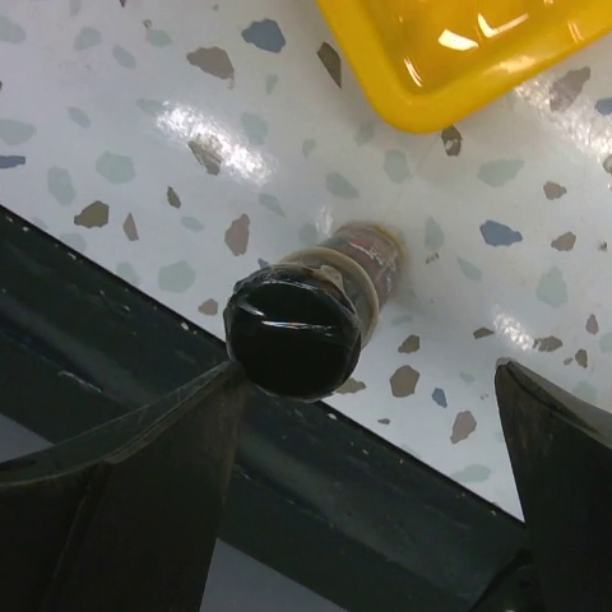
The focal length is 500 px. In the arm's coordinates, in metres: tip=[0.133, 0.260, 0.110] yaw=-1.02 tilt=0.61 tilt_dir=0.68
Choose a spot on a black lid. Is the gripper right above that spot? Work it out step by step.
Black lid: at (291, 324)
Going straight down, the gripper lands at: (390, 295)
Error right in the image ~ -0.019 m
Error up in the image ~ 0.019 m, ignoring height (the point only appears below the landing spot because of the viewpoint)
Image right, in the arm's axes = (cos(yaw), sin(yaw)) = (cos(-1.02), sin(-1.02)) = (0.523, -0.852)
Image up, in the arm's axes = (-sin(yaw), cos(yaw)) = (0.852, 0.523)
Move = error right * image right + error up * image up = -0.019 * (0.523, -0.852) + 0.019 * (0.852, 0.523) = (0.006, 0.026) m
New position = tip + move = (0.133, 0.260) + (0.006, 0.026) = (0.139, 0.286) m
Distance to move = sqrt(0.006**2 + 0.026**2) = 0.027 m
Lined up (within 0.02 m)? 0.027 >= 0.02, so no
